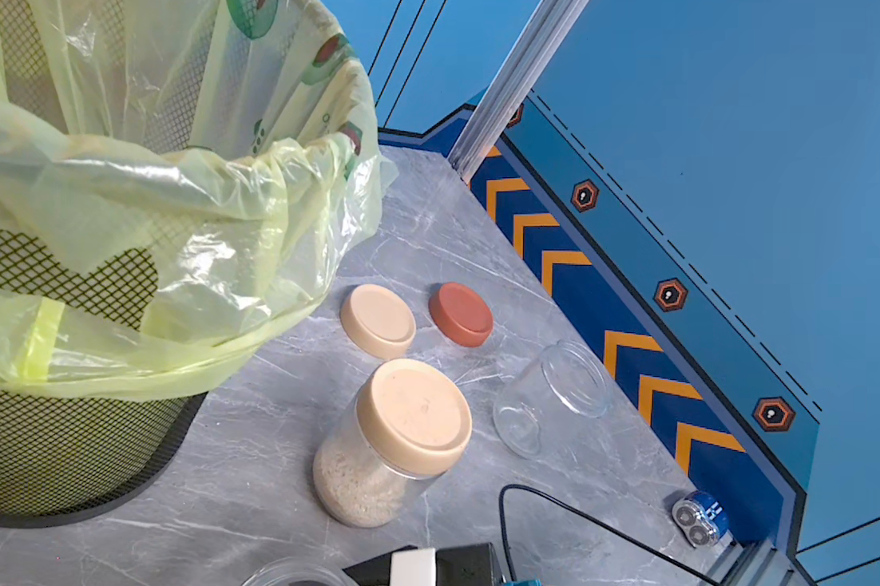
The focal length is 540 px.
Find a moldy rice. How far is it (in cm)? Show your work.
Pixel: (359, 486)
Opposite edges: (316, 455), (395, 516)
Apparent size = √((395 - 316)² + (516 - 455)²) = 100 px
Actual size ≈ 7.3 cm
Distance = focal length · actual size / apparent size = 540 · 7.3 / 100 = 39.4 cm
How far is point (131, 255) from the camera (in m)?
0.161
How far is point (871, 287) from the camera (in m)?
0.615
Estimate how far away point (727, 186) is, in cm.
70.5
